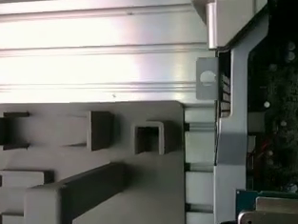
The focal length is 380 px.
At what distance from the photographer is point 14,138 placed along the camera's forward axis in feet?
1.379

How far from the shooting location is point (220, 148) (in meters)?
0.203

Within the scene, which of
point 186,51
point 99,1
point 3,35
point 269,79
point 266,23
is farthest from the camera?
point 3,35

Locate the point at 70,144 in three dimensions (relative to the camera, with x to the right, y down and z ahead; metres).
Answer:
(-0.081, 0.033, 0.400)

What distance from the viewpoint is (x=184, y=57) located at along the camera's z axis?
370mm

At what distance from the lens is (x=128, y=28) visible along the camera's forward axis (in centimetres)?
38.7

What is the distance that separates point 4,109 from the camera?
0.425 m

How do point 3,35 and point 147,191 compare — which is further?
point 3,35

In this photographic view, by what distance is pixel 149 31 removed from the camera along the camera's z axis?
380 mm

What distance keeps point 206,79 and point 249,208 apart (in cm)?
10.1

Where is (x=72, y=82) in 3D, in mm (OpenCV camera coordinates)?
(-80, -32, 405)

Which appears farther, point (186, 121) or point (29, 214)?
point (186, 121)

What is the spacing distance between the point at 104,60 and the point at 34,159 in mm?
130

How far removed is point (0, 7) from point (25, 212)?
26.8 centimetres

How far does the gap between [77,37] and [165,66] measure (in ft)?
0.333

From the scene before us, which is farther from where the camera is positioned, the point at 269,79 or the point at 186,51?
the point at 186,51

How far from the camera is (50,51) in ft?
1.358

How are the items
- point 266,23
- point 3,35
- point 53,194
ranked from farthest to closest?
point 3,35, point 53,194, point 266,23

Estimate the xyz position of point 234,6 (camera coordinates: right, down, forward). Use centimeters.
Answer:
(4.6, -5.6, 19.6)

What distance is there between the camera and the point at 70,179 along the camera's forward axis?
0.286 meters

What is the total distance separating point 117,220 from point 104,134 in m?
0.089

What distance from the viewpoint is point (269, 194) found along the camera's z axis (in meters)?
0.127

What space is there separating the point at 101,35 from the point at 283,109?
197mm
